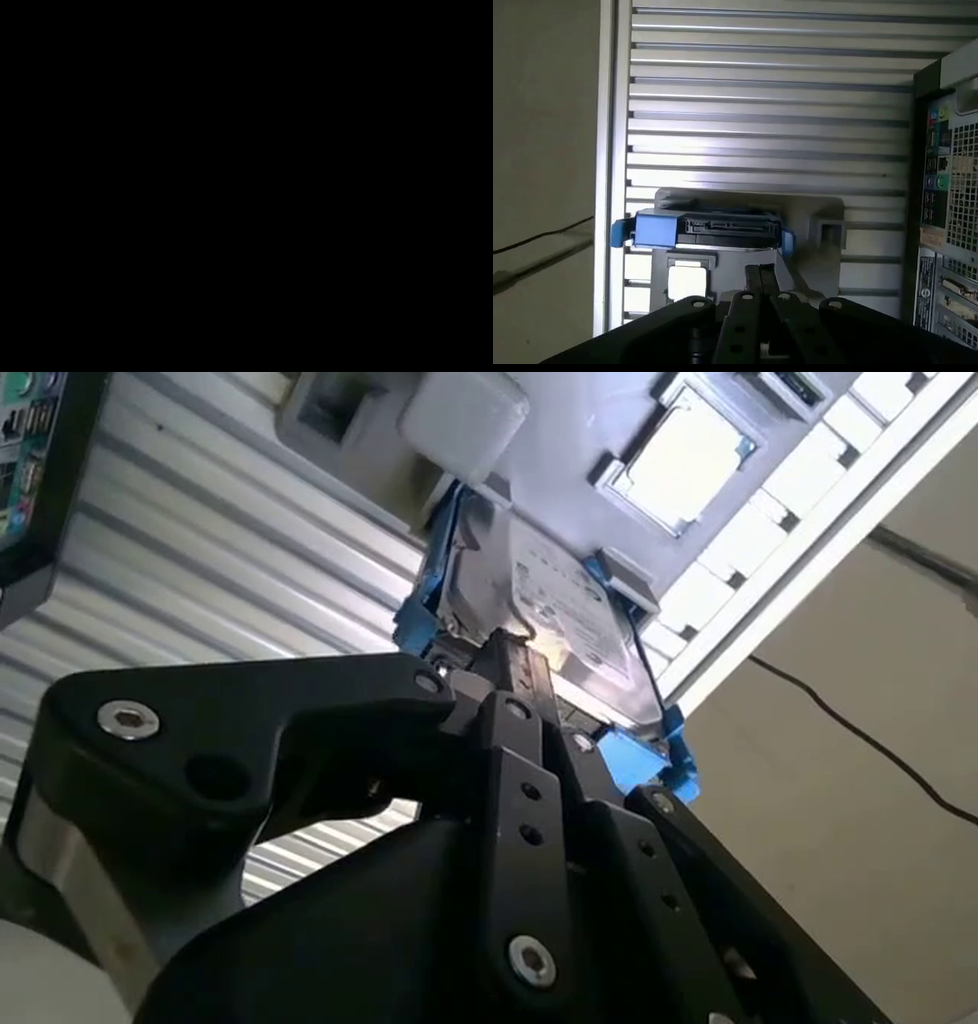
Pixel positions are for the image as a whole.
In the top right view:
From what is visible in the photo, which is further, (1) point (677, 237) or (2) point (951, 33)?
(2) point (951, 33)

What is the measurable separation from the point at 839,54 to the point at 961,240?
229mm

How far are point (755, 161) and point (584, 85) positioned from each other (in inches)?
43.53

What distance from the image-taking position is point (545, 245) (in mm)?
1183

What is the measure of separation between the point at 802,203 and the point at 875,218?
0.088 m

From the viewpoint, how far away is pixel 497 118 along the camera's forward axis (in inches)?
46.28

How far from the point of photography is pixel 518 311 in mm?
1184

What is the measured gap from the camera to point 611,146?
35.1 centimetres

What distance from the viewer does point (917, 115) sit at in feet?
1.065

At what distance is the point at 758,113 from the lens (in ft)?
1.124

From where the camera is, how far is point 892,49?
0.337 m

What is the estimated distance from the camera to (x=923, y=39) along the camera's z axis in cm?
33.6

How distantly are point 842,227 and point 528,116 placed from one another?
1322mm

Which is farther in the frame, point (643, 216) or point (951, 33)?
point (951, 33)

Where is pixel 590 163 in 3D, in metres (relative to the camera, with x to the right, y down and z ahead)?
(-0.586, -0.081, 1.179)

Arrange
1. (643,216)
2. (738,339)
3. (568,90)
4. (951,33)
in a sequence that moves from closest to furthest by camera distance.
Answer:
(738,339), (643,216), (951,33), (568,90)

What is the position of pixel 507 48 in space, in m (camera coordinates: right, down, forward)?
(-0.919, -0.542, 1.175)

